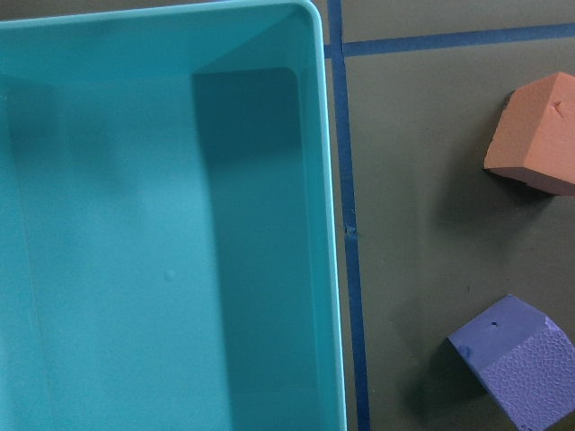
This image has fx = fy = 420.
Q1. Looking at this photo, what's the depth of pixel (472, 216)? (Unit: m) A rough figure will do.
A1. 0.31

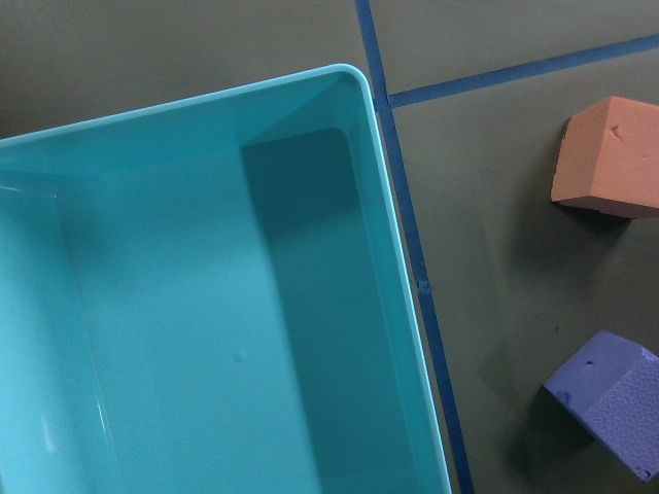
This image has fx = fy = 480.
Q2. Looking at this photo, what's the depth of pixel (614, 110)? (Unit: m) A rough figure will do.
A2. 0.28

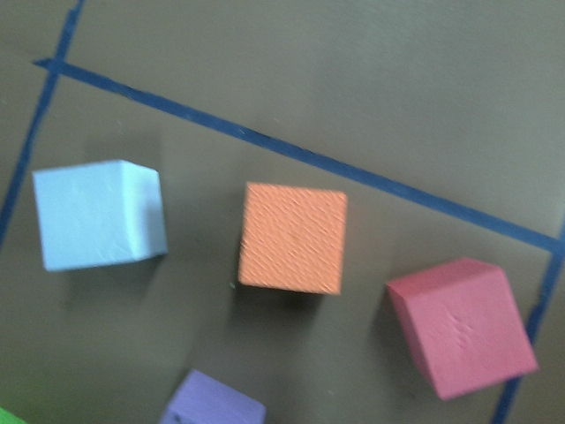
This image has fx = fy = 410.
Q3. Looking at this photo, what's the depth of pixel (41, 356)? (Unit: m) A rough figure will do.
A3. 0.28

